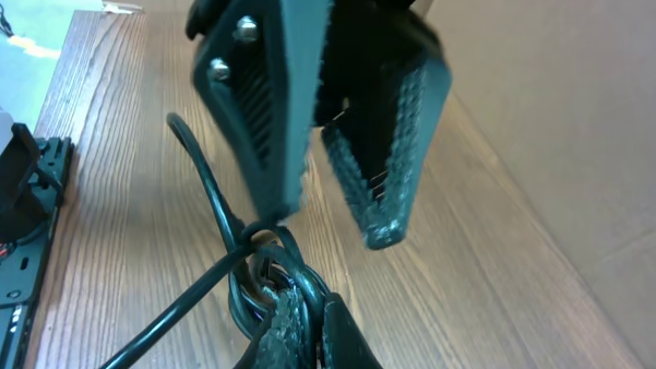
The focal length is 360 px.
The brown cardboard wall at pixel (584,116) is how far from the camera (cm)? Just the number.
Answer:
55.3
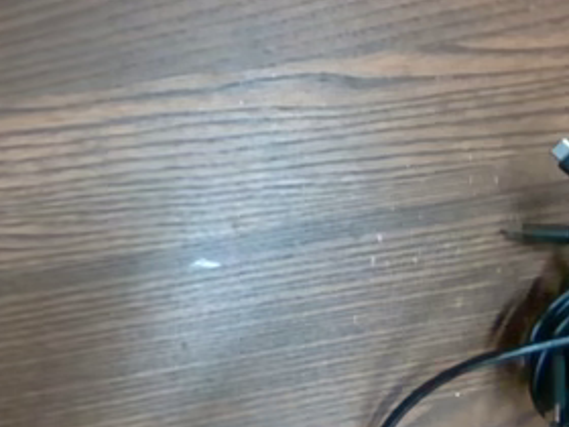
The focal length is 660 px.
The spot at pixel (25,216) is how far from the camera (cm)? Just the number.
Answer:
27.2
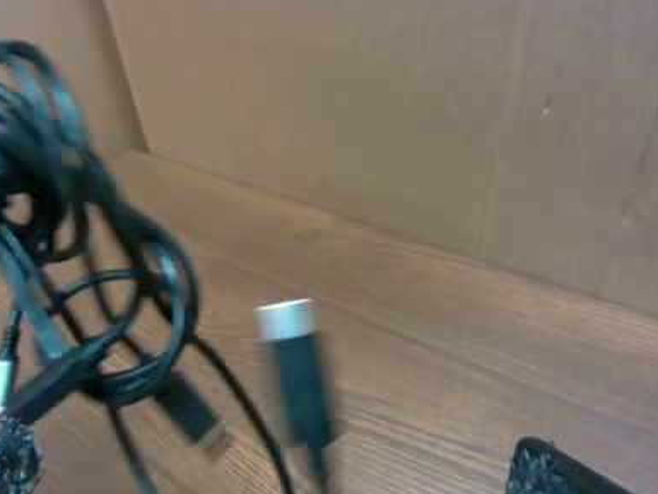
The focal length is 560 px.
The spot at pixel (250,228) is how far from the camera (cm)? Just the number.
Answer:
85.8
